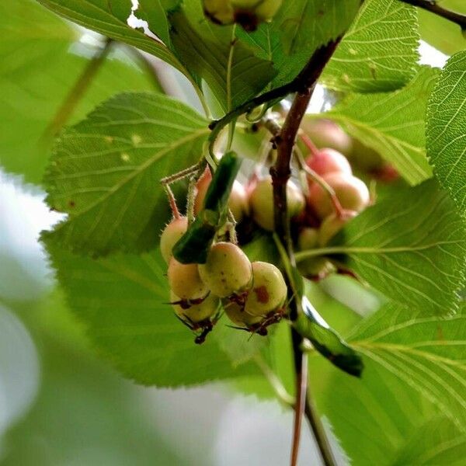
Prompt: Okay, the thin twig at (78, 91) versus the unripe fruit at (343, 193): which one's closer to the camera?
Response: The unripe fruit

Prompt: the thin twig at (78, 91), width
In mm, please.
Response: ~4 millimetres

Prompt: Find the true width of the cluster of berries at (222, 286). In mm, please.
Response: ~25 millimetres

